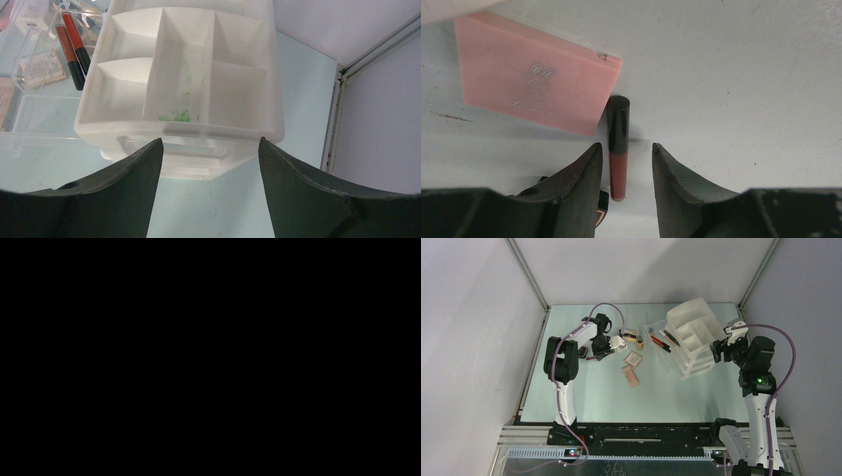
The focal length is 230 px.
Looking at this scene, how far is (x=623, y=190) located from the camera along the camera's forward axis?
181 mm

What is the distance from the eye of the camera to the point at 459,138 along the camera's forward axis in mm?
157

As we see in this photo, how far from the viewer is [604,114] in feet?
0.463

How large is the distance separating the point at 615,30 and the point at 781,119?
119 mm

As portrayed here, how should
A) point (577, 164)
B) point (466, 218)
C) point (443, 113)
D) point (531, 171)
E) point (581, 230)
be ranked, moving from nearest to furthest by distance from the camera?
1. point (466, 218)
2. point (581, 230)
3. point (577, 164)
4. point (443, 113)
5. point (531, 171)

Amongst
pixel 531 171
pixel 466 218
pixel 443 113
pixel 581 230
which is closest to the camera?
pixel 466 218

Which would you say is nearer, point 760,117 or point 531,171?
point 760,117

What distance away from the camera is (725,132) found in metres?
0.153

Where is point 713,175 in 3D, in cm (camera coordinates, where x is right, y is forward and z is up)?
(6.9, 18.8, -4.7)

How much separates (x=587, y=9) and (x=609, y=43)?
1.8 cm

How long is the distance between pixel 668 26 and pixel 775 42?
0.054 m

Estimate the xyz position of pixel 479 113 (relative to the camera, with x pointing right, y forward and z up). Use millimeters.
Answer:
(-97, 141, 3)

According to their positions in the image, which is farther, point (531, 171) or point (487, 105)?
point (531, 171)

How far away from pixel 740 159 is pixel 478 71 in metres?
0.179

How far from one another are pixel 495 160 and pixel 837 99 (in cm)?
23.6

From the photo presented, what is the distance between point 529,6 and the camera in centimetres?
9.8

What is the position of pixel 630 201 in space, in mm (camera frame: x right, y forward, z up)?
(-1, 217, -79)

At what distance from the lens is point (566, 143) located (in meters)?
0.160

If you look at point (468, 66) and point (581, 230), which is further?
point (468, 66)

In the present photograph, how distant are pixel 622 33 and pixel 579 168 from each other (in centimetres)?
6.6

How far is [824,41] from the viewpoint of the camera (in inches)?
4.34

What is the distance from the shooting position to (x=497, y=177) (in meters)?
0.190

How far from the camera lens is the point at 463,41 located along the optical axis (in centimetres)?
9.9
